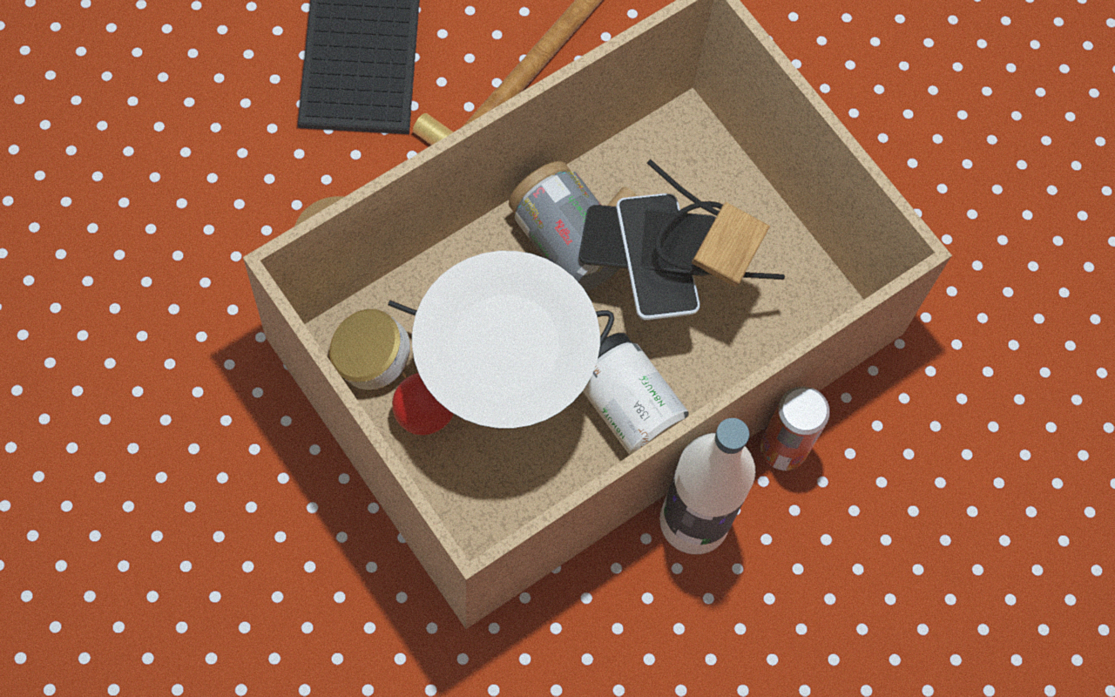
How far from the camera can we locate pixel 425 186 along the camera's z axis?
190.8 centimetres

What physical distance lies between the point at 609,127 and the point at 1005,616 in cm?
70.6

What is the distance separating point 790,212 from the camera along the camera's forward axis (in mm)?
2098

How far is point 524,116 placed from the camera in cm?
191.6

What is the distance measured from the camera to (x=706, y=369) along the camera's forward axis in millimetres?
2022

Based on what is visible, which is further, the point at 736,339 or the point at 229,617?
the point at 736,339

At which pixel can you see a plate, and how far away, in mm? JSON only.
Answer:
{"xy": [505, 339], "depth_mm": 1874}

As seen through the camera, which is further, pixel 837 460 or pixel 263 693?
pixel 837 460

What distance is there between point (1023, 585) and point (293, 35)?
3.456 ft

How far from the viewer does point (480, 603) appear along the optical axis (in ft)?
6.03

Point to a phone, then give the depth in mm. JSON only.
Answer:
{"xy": [674, 240], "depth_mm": 1954}

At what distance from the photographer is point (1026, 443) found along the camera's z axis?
2.01 metres

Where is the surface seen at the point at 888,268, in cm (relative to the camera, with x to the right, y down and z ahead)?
(36.0, -8.7, 196.4)

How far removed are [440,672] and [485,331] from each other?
14.19 inches

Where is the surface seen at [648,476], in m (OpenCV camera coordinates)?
(0.092, 0.129, 1.828)

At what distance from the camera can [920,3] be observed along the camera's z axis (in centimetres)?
221.2

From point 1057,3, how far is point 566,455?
0.85 meters

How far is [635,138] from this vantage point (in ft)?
6.96
